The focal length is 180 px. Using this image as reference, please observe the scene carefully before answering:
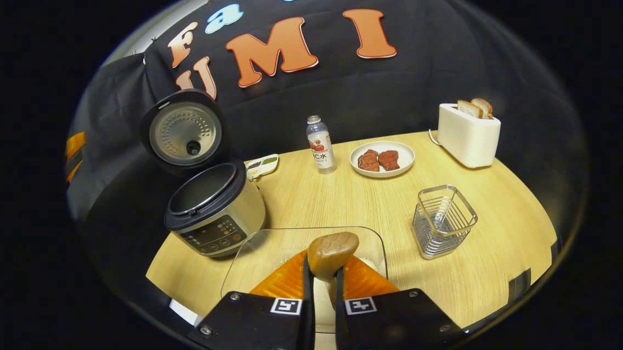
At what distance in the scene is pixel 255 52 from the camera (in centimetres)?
53.0

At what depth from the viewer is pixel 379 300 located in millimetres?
58

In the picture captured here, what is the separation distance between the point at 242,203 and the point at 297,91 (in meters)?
0.555

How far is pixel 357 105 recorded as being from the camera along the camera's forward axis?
64.7 centimetres

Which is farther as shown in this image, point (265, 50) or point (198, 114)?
point (265, 50)

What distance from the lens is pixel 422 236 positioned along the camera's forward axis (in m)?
0.228

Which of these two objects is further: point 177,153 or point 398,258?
point 177,153

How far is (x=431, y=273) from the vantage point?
18.3cm

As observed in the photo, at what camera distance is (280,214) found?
17.22 inches

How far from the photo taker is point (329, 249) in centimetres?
9.6

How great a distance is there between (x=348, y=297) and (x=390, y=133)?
76.2 centimetres

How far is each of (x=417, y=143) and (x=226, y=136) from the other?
631 millimetres

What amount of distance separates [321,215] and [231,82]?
0.730 m

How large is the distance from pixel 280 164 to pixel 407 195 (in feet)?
1.719

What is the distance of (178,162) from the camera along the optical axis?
0.376m

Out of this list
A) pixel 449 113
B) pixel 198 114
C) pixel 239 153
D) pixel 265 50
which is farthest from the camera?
pixel 239 153

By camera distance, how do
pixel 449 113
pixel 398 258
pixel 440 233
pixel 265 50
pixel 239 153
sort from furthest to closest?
pixel 239 153
pixel 265 50
pixel 449 113
pixel 398 258
pixel 440 233

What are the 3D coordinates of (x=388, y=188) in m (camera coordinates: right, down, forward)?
(0.190, 0.039, 0.408)

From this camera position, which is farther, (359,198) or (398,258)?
(359,198)

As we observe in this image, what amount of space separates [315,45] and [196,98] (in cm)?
50.9

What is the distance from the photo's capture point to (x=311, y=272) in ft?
0.323

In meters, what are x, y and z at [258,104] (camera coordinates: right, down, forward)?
(-0.237, -0.348, 0.694)

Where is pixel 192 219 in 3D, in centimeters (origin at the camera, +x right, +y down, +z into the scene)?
(-22.4, 9.4, 26.3)
